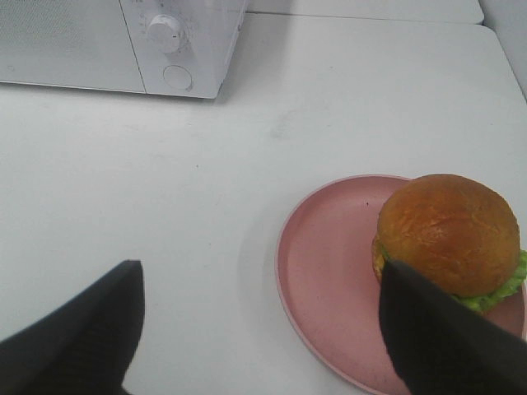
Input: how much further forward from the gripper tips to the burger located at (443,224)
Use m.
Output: 0.164 m
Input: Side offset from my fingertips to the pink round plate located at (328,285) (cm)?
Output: right: 6.3 cm
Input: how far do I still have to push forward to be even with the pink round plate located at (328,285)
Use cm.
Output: 21.1 cm
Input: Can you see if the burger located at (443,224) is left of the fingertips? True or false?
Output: false
